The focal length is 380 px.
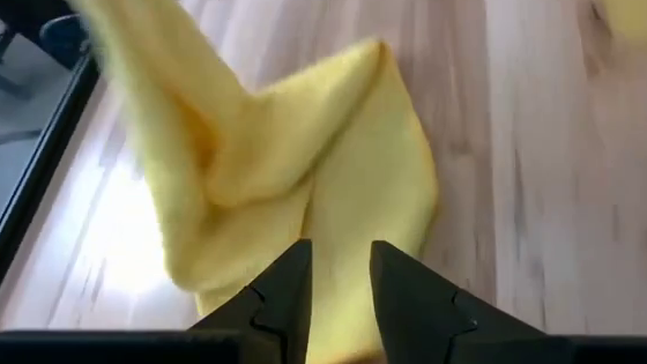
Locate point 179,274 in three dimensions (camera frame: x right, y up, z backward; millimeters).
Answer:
(-85, -55, -217)

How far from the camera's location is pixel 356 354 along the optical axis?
0.17 metres

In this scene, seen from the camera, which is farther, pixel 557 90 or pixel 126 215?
pixel 126 215

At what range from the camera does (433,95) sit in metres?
0.23

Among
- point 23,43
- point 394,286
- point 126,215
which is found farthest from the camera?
point 23,43

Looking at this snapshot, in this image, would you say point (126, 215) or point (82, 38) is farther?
point (82, 38)

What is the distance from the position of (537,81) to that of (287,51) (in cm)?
18.1

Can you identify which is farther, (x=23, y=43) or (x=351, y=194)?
(x=23, y=43)

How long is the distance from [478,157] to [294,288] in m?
0.15

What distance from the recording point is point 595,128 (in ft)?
0.59

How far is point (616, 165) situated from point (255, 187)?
7.05 inches

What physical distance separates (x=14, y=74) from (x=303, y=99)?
331.9cm

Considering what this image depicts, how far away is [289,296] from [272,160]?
161 millimetres

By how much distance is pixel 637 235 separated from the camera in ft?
0.50

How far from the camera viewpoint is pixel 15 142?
7.514 feet

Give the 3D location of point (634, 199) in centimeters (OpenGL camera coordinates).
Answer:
(13.1, -0.7, -16.0)

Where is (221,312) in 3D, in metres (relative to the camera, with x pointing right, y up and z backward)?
(-0.018, -0.023, -0.063)

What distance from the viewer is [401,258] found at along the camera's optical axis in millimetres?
90

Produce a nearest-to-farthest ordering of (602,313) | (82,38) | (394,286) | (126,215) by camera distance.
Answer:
(394,286)
(602,313)
(126,215)
(82,38)

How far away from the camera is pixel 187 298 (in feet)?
0.76

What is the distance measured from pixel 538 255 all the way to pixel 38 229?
0.40 metres

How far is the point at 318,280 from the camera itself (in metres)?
0.20

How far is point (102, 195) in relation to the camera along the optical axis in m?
0.32
